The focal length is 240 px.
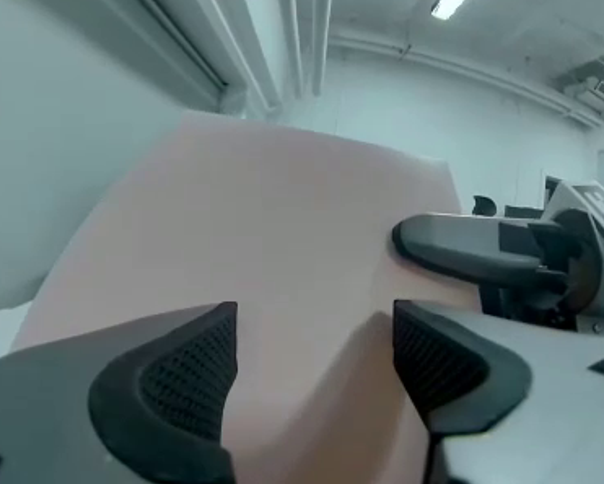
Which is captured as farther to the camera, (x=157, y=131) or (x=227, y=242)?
(x=157, y=131)

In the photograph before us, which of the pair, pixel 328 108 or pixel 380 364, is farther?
pixel 328 108

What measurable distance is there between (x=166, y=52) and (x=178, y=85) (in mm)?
199

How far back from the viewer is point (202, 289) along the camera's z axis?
0.107 meters

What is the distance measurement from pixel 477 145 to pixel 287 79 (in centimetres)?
254.1

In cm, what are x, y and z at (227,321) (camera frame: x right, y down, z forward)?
(-2.7, 2.9, 8.9)

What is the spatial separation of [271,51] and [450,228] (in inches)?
81.97

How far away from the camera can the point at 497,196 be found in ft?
8.727

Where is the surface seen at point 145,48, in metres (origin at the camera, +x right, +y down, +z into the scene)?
(-0.696, -0.782, 0.741)

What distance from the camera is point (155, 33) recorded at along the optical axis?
2.459 feet

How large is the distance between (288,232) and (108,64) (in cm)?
104.1

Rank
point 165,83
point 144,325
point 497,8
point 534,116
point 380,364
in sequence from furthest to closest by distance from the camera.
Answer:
point 534,116, point 497,8, point 165,83, point 380,364, point 144,325

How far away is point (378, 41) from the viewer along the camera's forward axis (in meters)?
2.045

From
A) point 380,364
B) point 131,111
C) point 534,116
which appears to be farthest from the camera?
point 534,116

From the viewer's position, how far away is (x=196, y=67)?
1171mm

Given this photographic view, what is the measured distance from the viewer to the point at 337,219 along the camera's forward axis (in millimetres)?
113

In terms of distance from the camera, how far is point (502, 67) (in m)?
2.053

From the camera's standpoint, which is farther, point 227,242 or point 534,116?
point 534,116

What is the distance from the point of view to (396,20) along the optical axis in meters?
1.922

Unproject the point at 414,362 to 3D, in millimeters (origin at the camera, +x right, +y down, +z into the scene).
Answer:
(39, 45, 83)

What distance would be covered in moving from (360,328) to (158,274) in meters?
0.092

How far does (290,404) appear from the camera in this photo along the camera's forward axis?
3.55 inches

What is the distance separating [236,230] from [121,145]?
1064mm
